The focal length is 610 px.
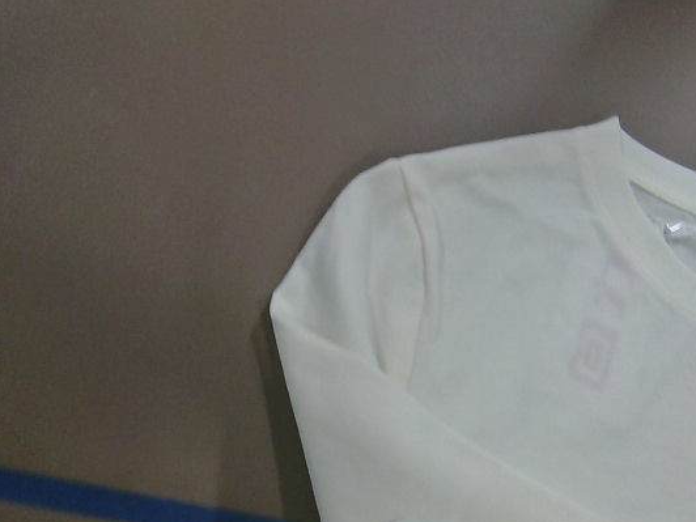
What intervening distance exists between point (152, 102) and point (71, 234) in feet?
0.23

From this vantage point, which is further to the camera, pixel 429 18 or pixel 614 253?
pixel 429 18

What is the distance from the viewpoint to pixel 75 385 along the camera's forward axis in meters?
0.22

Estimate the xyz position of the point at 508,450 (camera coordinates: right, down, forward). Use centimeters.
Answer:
(6.7, 7.9, 25.1)

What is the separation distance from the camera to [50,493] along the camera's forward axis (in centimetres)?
21.0

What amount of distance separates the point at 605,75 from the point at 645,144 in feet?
0.15

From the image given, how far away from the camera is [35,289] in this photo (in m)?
0.23

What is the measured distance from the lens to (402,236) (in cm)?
27.3

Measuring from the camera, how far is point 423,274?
269 mm

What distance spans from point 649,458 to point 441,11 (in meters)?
0.24

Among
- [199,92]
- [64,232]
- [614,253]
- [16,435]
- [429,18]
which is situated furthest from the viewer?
[429,18]

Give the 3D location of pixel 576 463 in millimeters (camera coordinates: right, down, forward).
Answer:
(97, 86, 256)

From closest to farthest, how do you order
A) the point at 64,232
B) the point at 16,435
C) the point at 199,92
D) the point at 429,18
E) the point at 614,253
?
the point at 16,435, the point at 64,232, the point at 199,92, the point at 614,253, the point at 429,18

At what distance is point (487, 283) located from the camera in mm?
275

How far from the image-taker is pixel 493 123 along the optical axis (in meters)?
0.31

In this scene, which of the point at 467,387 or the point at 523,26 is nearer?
the point at 467,387

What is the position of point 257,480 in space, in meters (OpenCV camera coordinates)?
(-0.034, 0.082, 0.226)

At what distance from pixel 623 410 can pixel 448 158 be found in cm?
13.9

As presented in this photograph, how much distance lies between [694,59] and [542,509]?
0.28m

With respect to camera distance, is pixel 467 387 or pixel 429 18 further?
pixel 429 18

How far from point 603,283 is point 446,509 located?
140 mm

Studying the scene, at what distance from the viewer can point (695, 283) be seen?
302 millimetres

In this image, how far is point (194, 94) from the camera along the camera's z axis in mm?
274
